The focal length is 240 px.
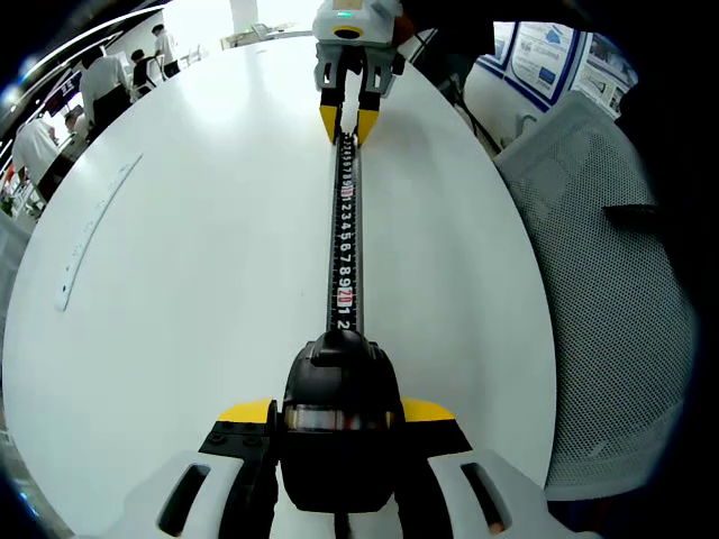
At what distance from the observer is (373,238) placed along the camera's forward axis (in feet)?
0.629

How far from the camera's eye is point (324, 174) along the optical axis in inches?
8.78

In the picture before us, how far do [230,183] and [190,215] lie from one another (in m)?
0.057

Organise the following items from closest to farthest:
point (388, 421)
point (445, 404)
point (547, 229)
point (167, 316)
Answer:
point (388, 421) → point (445, 404) → point (167, 316) → point (547, 229)

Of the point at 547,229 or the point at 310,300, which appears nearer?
the point at 310,300

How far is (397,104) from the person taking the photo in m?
0.301

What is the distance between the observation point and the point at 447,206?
0.684 feet

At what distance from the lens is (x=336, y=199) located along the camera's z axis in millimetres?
198

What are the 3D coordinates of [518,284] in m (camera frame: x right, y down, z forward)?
(0.153, 0.000, 0.177)

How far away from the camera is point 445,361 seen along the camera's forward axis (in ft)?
0.503

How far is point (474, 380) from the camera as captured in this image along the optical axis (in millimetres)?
147

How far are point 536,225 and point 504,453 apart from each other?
240 millimetres

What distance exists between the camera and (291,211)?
203mm

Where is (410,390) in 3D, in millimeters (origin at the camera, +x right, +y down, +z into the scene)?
(41, 71, 146)

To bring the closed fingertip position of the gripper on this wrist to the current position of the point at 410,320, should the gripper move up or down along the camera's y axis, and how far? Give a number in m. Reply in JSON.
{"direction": "up", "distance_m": 0.033}

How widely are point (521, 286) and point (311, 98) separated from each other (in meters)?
0.415

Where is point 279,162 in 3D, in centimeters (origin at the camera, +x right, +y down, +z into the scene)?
(-7.9, -13.8, 23.4)

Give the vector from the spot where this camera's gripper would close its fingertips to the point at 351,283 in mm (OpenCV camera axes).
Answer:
(-3, -60, 47)

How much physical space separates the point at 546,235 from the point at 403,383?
230 millimetres

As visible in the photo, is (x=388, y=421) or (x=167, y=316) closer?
(x=388, y=421)

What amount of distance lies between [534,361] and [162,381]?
1.029 ft

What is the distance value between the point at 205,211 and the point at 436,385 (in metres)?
0.265

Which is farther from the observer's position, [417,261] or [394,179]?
[394,179]

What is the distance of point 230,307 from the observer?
16.8 cm

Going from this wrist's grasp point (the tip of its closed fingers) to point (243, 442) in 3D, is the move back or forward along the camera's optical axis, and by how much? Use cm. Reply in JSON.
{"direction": "back", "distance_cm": 5.3}

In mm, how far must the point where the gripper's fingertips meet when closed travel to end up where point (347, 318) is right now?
52

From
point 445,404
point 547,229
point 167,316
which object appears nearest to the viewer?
point 445,404
